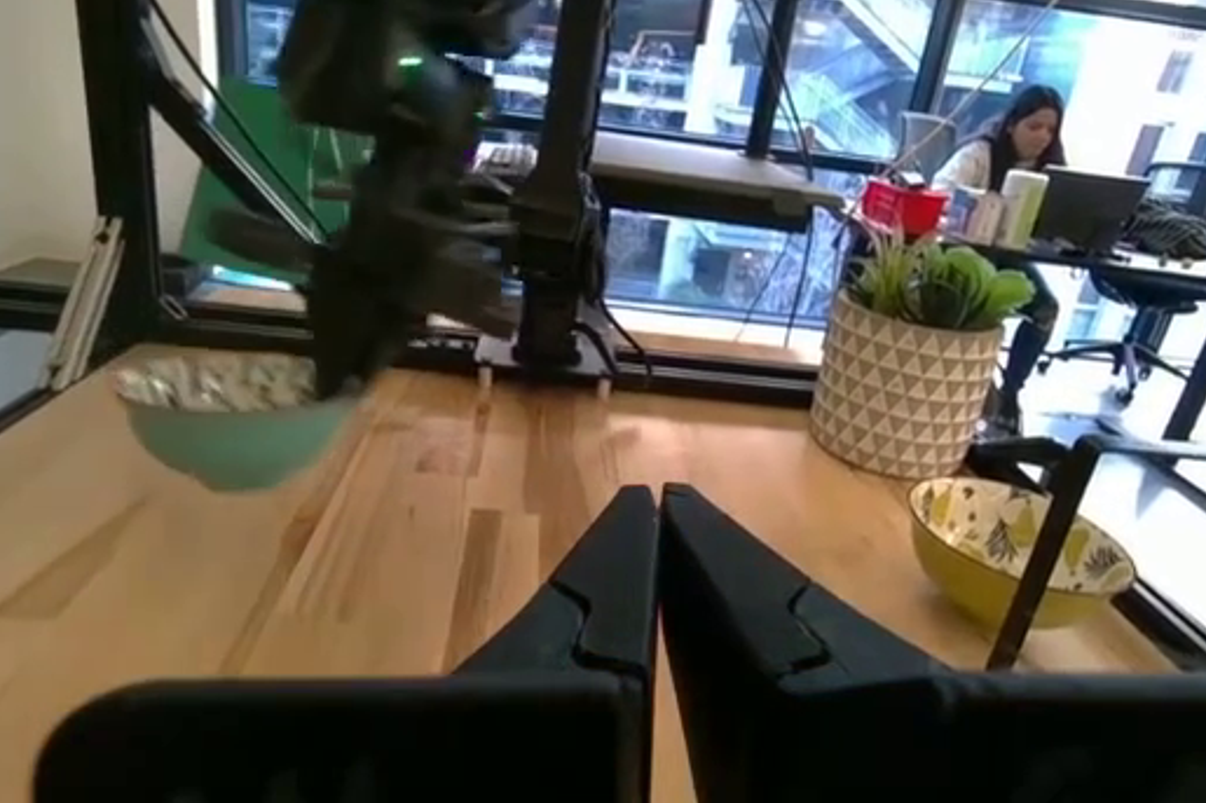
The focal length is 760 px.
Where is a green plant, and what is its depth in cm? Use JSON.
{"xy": [933, 286], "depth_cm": 58.4}
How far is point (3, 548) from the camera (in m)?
0.393
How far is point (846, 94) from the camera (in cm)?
333.8
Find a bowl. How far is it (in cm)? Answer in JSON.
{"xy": [980, 516], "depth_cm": 49.1}
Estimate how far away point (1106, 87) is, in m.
3.284
